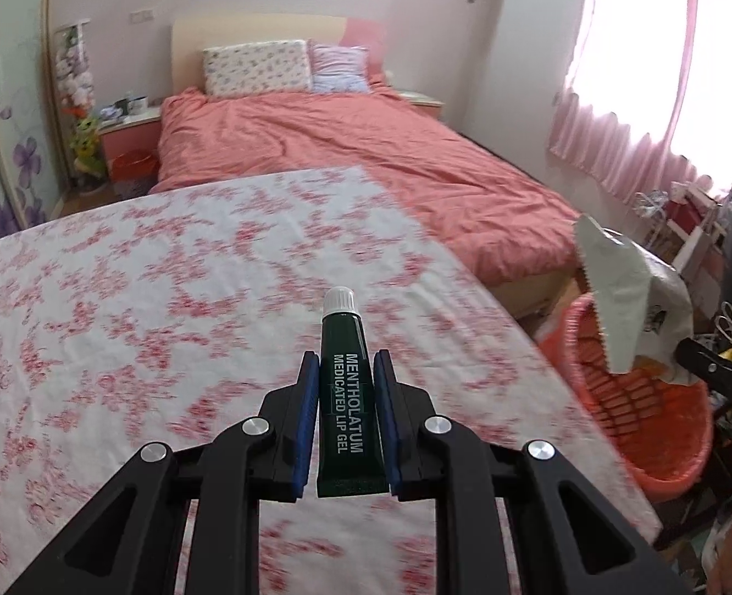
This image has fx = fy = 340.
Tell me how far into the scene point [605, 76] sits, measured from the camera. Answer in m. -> Depth: 1.564 m.
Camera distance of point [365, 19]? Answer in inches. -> Maybe 73.5 in.
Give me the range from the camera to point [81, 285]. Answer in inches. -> The depth is 9.4 in.
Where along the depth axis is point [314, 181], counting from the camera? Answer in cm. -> Somewhere near 42.7 cm.
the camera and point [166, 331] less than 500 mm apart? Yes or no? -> yes
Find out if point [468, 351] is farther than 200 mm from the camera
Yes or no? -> yes
